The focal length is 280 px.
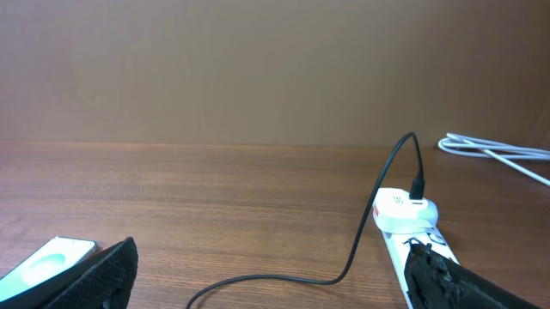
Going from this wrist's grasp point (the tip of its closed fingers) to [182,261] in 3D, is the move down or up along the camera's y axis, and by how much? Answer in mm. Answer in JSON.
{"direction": "down", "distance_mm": 95}

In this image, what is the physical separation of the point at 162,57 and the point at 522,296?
66.6cm

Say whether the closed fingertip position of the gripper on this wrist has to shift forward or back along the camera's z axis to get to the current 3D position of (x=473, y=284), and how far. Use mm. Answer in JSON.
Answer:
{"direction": "back", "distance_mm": 29}

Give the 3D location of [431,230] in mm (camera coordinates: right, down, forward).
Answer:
(193, 93, 335)

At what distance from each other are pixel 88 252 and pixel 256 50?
442 millimetres

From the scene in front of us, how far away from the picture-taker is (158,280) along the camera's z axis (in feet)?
1.016

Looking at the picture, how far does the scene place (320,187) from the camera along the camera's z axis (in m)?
0.480

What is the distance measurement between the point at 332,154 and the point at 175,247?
0.369 m

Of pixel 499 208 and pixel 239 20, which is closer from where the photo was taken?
pixel 499 208

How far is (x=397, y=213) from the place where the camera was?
0.328 metres

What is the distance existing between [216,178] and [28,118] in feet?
1.723

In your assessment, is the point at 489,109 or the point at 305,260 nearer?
the point at 305,260

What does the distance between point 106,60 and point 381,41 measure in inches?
22.30

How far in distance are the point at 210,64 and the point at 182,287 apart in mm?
433

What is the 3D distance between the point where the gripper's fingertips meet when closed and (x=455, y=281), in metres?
0.053

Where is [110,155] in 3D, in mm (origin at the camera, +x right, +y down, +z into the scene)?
(-353, 5, 605)

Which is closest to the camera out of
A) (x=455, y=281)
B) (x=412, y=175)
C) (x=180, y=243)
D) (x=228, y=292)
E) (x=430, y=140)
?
(x=455, y=281)

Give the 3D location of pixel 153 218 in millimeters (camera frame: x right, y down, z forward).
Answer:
(-175, 95, 408)

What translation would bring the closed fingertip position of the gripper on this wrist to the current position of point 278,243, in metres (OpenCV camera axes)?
(0.009, 0.081, 0.266)

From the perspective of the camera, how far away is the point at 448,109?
585 mm

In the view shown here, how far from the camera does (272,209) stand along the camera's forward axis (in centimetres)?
42.6

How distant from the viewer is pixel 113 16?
1.808 ft

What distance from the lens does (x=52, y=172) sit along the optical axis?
54.1 cm

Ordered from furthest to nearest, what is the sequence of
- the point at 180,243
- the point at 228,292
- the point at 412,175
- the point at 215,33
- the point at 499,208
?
the point at 215,33
the point at 412,175
the point at 499,208
the point at 180,243
the point at 228,292

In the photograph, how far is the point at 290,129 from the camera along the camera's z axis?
629 mm

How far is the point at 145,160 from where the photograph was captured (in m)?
0.585

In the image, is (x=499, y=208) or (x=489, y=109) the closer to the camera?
(x=499, y=208)
